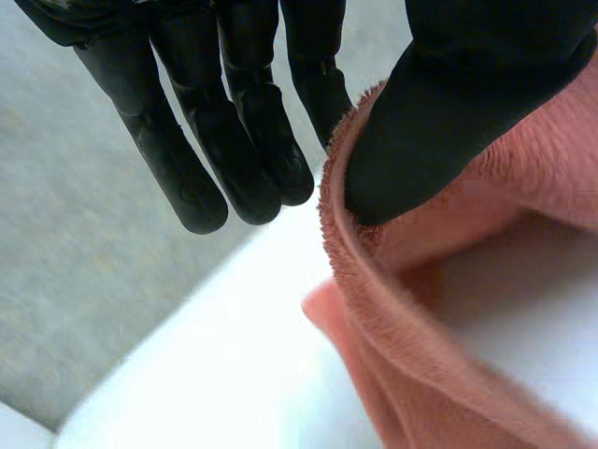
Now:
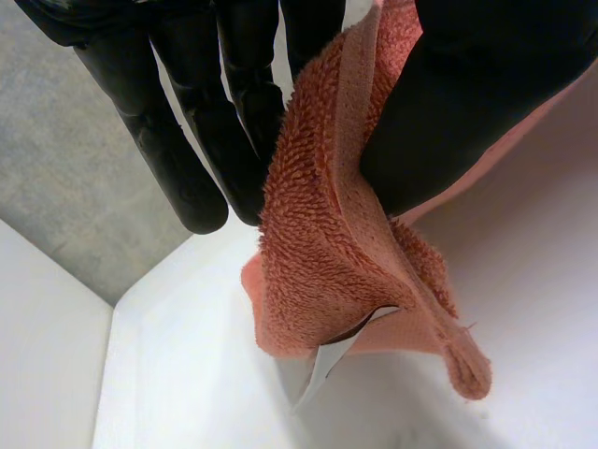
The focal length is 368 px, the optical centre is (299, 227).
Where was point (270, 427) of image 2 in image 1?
out of view
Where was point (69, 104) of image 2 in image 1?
[12, 227]
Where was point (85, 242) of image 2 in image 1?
[28, 367]
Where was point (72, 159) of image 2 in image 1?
[14, 282]
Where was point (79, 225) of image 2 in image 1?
[22, 350]
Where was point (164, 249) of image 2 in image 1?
[118, 363]
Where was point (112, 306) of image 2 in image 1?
[58, 434]
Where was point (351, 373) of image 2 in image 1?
out of view
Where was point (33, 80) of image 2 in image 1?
out of view
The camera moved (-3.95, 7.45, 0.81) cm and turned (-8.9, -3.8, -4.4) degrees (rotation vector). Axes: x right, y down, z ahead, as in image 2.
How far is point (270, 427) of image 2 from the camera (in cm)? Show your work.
Same point in image 1: out of view, so can't triangulate
Depth by eye ≈ 27.0 cm
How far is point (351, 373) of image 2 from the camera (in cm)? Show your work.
Same point in image 1: out of view, so can't triangulate
Depth by eye ≈ 26.1 cm
